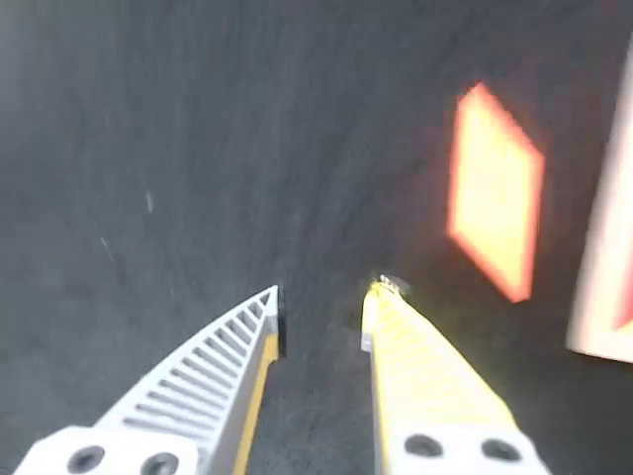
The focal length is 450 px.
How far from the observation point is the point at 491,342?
16.2 centimetres

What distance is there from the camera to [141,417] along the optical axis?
0.081m

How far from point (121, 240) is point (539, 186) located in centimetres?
15.7

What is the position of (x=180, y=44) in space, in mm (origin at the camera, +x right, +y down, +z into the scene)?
(-48, -72, 173)

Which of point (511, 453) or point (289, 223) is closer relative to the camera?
point (511, 453)

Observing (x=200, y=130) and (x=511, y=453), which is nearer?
(x=511, y=453)

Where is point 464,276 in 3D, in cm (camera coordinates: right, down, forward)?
(5.7, 1.6, 16.3)

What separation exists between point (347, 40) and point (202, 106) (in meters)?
0.059

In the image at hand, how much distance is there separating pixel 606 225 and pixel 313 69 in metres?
0.117

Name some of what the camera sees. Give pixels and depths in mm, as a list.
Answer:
- orange parallelogram (495, 193): 157 mm

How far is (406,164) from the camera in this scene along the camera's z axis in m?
0.164

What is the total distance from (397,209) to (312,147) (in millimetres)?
39

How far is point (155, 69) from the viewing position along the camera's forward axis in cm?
17.3

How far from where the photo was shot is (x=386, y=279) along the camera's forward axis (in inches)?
6.53

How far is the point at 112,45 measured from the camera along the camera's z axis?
0.176 meters

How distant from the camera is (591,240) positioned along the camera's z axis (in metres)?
0.158

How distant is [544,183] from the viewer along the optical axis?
0.521 ft
